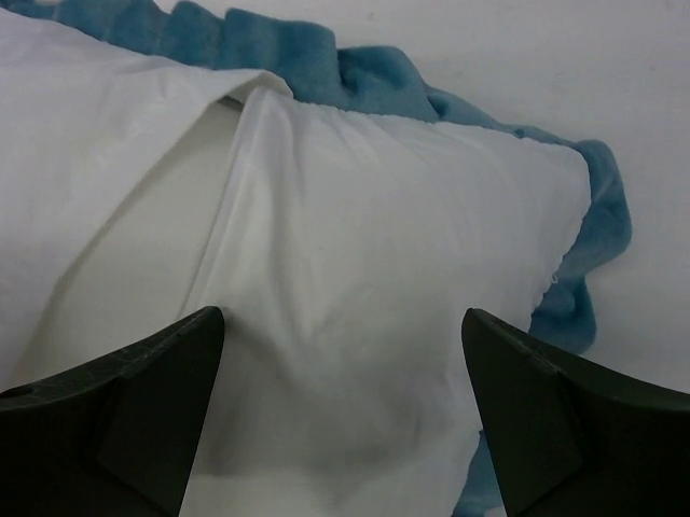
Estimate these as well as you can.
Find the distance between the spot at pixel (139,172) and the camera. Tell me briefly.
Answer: Around 0.161 meters.
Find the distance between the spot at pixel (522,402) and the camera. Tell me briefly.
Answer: Around 0.096 meters.
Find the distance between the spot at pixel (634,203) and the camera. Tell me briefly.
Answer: Around 0.286 meters.
